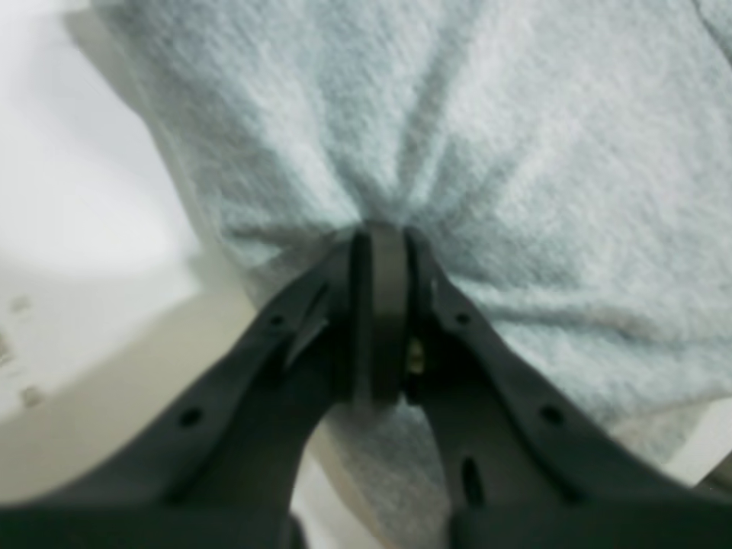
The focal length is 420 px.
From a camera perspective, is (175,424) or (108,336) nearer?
(175,424)

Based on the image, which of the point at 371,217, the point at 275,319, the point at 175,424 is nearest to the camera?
the point at 175,424

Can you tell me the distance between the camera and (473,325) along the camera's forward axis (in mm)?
84

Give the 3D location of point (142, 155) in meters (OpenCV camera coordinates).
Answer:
(-0.059, -0.031, 0.111)

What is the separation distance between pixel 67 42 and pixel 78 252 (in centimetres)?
5.3

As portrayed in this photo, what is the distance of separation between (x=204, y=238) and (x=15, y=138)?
5.0 centimetres

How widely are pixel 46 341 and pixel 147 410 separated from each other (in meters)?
0.031

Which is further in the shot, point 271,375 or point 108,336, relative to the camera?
point 108,336

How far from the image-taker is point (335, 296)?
93 millimetres

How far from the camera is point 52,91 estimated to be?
0.104m

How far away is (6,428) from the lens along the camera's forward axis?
0.109 metres

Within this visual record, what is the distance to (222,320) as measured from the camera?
0.118 m

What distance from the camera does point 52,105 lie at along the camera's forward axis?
0.343ft

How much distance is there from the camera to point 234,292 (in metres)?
0.116

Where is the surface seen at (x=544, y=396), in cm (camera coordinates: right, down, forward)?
(2.9, 2.0, 6.6)

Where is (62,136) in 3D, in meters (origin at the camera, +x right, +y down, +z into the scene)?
(-0.076, -0.034, 0.105)

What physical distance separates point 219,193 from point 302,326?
48 mm

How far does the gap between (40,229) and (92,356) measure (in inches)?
1.38

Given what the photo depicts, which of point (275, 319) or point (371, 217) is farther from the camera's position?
point (371, 217)

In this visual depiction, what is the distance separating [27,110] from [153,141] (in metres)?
0.029

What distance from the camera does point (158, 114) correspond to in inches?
4.29

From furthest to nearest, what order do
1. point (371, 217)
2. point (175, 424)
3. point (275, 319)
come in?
point (371, 217) > point (275, 319) > point (175, 424)

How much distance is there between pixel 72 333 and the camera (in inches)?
4.34
